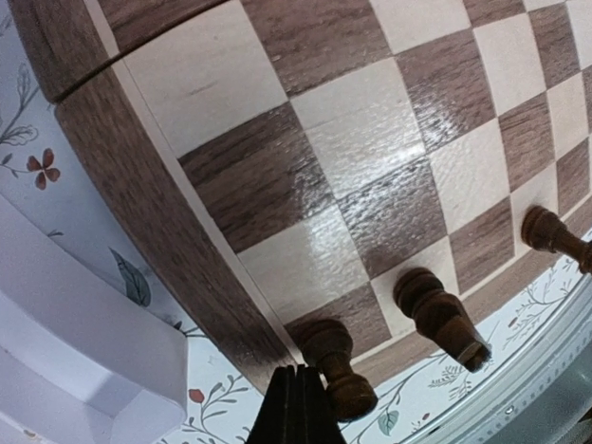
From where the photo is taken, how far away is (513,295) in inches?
4.77

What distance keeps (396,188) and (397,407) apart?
0.15 meters

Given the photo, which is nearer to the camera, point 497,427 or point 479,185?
point 479,185

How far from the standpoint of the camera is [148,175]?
0.240 ft

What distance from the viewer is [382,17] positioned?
0.230 feet

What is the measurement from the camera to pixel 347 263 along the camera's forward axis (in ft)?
0.31

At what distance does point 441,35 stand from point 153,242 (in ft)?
0.32

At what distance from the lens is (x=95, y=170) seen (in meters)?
0.07

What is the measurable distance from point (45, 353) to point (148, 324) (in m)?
0.07

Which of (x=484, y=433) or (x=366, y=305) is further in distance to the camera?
(x=484, y=433)

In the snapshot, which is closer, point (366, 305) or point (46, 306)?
point (46, 306)

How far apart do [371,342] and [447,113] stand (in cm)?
8.1

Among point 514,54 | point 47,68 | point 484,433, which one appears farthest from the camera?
point 484,433

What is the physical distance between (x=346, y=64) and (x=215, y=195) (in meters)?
0.05

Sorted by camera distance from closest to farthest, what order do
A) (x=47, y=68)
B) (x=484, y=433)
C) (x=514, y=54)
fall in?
1. (x=47, y=68)
2. (x=514, y=54)
3. (x=484, y=433)

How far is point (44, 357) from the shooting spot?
4.36 inches

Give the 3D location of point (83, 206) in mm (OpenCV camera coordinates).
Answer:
(-73, -5, 96)

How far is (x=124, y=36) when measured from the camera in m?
0.06

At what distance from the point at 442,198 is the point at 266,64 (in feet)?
0.21

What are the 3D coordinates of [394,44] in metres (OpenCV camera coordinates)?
(0.026, -0.046, 0.073)

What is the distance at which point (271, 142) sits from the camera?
0.252 ft

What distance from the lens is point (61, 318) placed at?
76 mm

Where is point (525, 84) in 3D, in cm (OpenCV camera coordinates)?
(7.9, -4.7, 8.5)
